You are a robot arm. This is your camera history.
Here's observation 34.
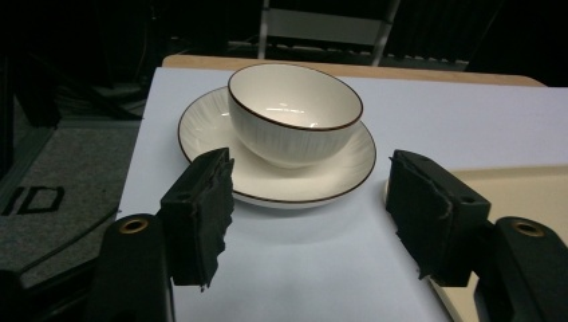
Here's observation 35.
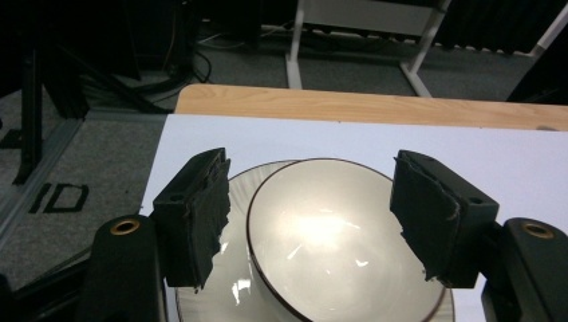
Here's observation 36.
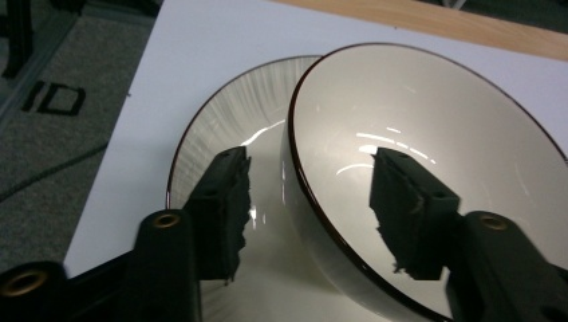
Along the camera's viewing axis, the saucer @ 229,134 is 154 millimeters out.
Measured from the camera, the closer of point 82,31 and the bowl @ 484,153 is the bowl @ 484,153.
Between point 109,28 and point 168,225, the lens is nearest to point 168,225.
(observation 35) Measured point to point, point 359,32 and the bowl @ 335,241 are 2047 millimeters apart.
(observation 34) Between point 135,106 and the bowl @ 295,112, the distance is 1287 millimeters.
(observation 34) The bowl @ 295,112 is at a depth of 306 millimeters.
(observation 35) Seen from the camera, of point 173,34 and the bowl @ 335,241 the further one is point 173,34.
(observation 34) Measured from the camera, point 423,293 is 203 millimeters away.
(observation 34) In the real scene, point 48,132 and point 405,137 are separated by 1345 millimeters, point to point.
